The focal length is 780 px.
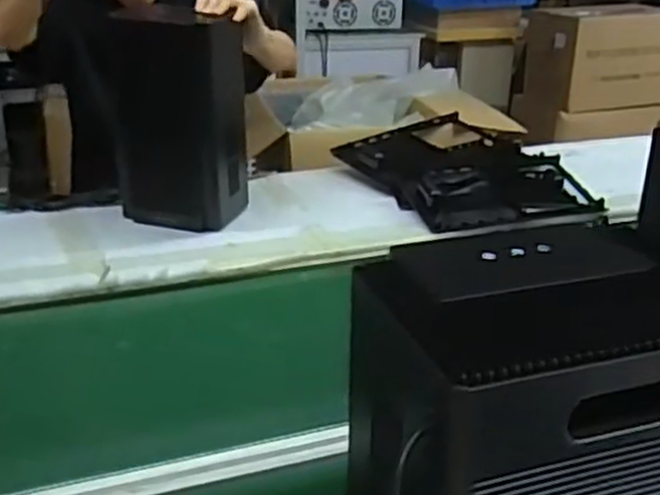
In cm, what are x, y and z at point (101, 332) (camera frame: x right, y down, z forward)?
(-31.1, 11.6, 106.0)

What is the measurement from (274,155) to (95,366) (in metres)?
0.86

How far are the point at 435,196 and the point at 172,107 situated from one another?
0.48 meters

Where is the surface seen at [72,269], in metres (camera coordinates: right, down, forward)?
(-0.386, 0.033, 1.165)

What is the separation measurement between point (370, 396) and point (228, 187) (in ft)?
3.08

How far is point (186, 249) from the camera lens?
4.048 feet

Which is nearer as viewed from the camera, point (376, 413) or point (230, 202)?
point (376, 413)

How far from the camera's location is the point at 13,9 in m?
1.29

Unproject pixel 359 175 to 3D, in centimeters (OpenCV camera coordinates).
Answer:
(6.0, -14.9, 159.6)

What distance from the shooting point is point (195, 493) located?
788 millimetres

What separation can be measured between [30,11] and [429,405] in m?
1.21

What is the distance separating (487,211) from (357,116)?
83.7cm

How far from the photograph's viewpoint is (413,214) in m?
1.41

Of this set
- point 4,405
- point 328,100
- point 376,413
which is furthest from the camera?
point 328,100

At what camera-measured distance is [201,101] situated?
4.065 ft

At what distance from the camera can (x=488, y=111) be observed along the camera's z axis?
2006 millimetres

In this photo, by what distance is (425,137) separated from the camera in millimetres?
1746

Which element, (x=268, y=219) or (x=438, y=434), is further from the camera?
(x=268, y=219)

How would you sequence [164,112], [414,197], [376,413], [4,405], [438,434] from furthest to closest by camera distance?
[414,197], [164,112], [4,405], [376,413], [438,434]

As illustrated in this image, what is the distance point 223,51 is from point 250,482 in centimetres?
70.8

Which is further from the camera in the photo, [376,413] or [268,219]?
[268,219]

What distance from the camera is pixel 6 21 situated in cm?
130.8

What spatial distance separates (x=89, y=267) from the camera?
1.17 m
